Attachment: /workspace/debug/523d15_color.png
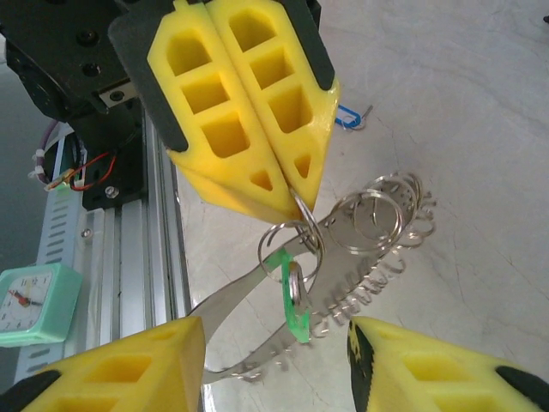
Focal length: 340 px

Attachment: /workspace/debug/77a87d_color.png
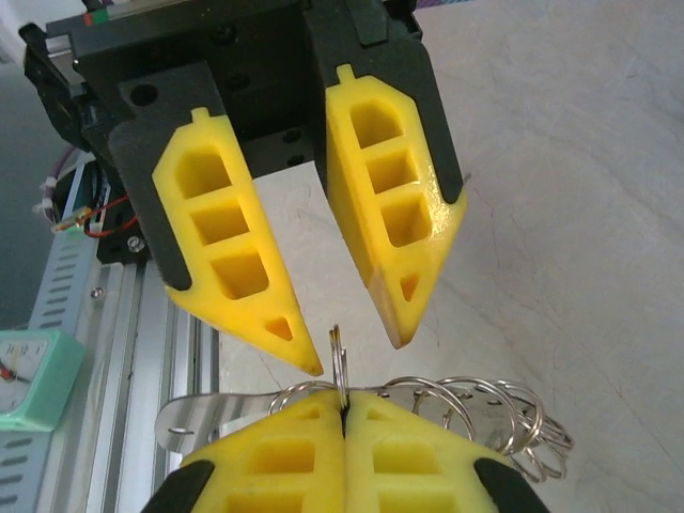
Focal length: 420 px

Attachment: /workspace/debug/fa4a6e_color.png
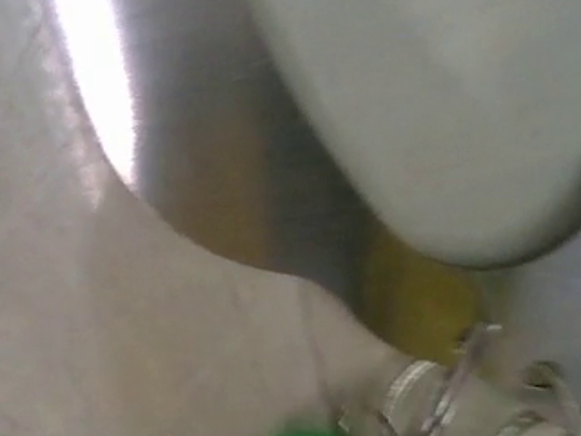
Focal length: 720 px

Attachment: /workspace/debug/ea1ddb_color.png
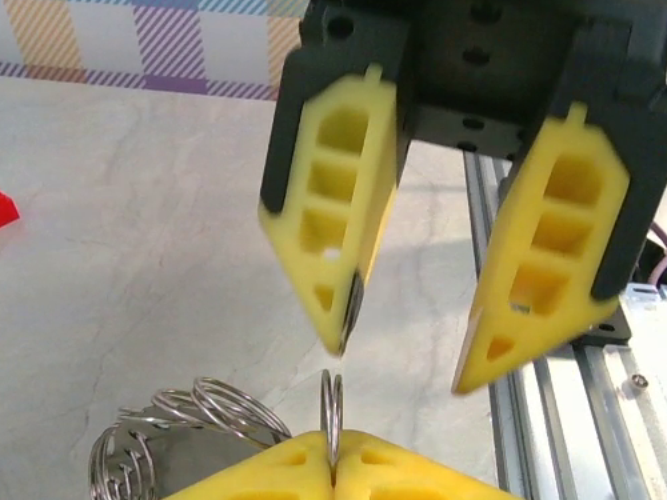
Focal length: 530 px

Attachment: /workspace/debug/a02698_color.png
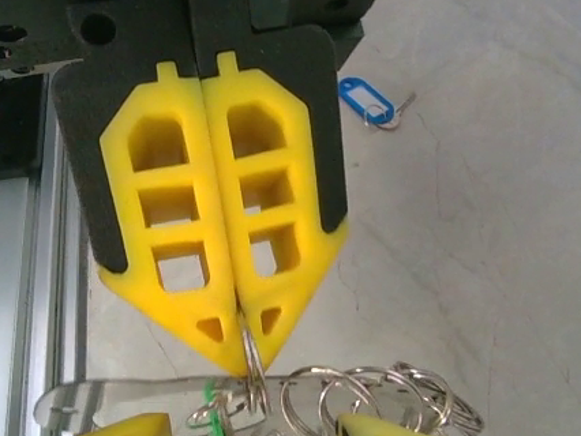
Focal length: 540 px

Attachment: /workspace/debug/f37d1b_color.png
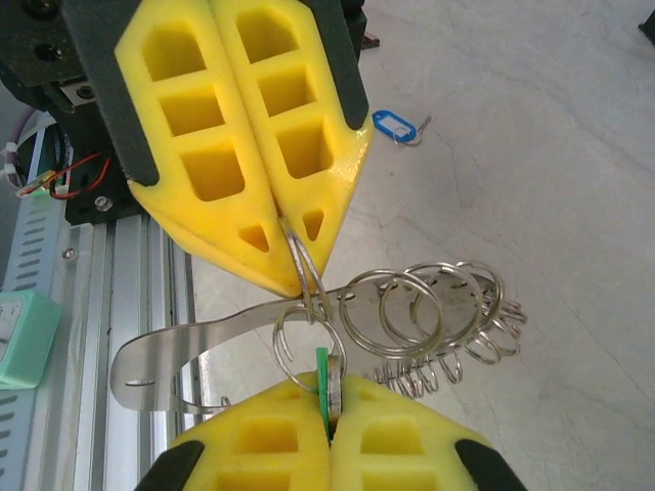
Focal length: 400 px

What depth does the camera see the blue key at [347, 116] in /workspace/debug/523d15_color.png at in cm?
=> 37.4
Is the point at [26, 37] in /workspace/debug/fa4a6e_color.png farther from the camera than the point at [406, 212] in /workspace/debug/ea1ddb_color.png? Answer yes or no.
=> No
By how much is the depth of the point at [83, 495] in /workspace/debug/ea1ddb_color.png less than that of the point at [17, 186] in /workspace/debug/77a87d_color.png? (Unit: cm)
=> 15.6
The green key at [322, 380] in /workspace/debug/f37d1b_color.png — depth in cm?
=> 8.1
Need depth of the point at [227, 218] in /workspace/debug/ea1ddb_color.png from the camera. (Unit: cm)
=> 45.3
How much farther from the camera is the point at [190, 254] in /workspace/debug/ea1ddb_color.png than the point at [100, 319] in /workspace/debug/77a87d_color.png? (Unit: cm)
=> 9.1
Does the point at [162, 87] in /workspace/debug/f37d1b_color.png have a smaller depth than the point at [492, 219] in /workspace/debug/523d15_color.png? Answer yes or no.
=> Yes
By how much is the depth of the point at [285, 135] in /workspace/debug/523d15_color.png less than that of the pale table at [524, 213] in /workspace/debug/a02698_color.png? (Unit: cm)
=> 25.6
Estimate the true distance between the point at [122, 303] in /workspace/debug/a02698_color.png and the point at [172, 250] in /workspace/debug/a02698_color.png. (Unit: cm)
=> 21.5
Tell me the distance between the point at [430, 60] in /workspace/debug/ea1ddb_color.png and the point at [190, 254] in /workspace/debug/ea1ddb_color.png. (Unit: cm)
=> 31.6
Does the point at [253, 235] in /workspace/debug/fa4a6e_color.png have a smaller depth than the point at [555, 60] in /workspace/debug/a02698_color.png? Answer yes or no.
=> Yes
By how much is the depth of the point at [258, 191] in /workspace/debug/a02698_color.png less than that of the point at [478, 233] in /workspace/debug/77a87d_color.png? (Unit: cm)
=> 23.2
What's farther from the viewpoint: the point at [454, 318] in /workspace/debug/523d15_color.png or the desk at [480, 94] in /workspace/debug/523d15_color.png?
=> desk at [480, 94] in /workspace/debug/523d15_color.png
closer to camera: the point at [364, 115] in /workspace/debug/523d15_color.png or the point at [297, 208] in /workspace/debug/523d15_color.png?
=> point at [297, 208] in /workspace/debug/523d15_color.png
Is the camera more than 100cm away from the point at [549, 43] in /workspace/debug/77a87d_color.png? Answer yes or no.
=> No
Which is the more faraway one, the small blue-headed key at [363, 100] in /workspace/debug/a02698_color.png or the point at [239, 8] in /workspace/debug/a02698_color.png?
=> small blue-headed key at [363, 100] in /workspace/debug/a02698_color.png
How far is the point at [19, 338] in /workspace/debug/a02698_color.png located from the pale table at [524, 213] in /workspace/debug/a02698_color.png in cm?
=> 31.2
